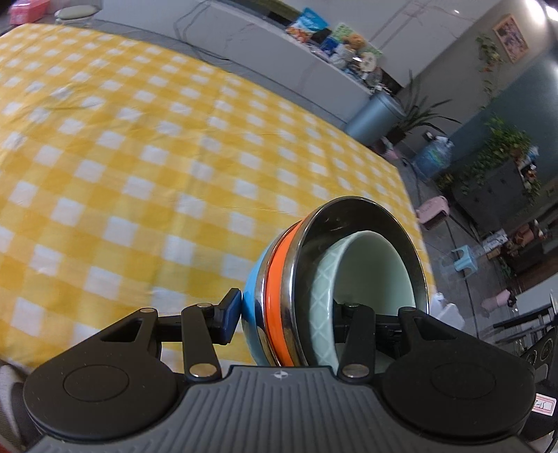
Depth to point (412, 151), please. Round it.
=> about 2.26 m
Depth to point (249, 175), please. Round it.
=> about 0.35 m
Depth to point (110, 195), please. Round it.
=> about 0.23 m
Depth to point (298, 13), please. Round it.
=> about 1.31 m
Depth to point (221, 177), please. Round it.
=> about 0.32 m
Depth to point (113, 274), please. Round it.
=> about 0.20 m
